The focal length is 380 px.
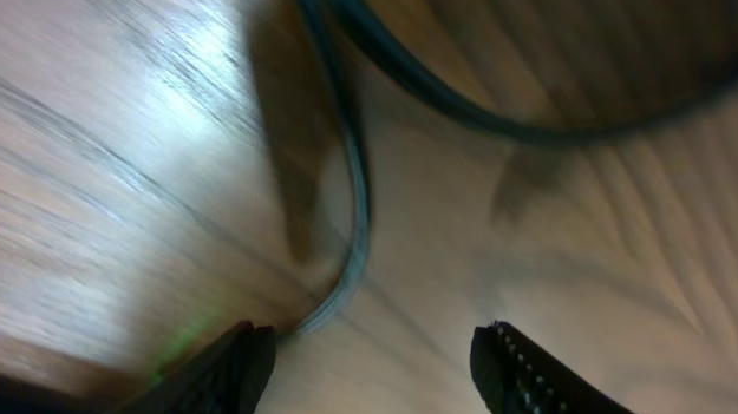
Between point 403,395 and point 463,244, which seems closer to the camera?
point 463,244

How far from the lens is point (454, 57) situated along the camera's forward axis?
8.3cm

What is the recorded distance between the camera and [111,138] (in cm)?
8.9

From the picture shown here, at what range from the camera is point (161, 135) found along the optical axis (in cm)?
9.0

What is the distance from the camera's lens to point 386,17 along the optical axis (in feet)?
0.25

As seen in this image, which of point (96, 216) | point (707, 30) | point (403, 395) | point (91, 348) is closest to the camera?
point (707, 30)

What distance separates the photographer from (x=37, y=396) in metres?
0.15

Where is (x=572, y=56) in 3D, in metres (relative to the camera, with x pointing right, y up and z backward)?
(0.045, 0.033, -0.083)

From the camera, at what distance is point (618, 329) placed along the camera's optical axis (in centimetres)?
14.9

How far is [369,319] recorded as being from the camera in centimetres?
13.4

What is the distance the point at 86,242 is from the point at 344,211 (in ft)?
0.24

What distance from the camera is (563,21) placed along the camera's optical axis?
3.11 inches

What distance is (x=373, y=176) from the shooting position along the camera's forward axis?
9.9cm

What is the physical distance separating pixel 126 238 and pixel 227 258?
0.090 feet

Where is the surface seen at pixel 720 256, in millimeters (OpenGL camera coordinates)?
(119, -17, -127)

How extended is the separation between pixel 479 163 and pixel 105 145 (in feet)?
0.30

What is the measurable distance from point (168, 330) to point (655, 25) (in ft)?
0.53

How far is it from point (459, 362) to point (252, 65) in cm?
13.5

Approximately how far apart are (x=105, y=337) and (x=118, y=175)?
0.236 ft

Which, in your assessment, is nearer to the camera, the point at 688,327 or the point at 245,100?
the point at 245,100

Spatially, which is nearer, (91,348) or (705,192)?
(705,192)

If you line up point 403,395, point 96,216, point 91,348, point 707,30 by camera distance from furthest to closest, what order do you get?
point 403,395 → point 91,348 → point 96,216 → point 707,30

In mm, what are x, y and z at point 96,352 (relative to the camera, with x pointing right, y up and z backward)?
(-98, -52, -138)
